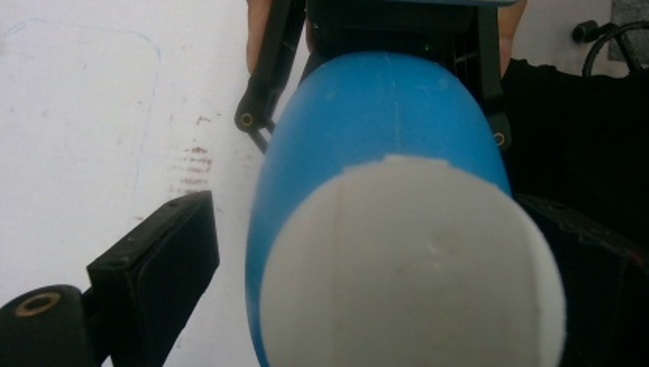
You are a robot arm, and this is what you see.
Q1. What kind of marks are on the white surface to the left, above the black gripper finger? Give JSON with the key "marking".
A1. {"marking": "reddish-brown smudges"}

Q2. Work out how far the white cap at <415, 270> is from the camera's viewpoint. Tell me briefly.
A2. Measured from the camera, the white cap at <415, 270> is 44 mm away.

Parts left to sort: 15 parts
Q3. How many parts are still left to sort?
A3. 15 parts

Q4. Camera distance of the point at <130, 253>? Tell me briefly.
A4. The point at <130, 253> is at a depth of 78 mm.

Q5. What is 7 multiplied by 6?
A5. 42

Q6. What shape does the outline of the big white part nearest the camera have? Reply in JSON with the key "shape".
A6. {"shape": "rounded"}

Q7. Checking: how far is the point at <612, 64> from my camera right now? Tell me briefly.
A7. Along the camera's viewing axis, the point at <612, 64> is 1037 mm out.

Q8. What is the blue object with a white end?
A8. A plastic bottle or container

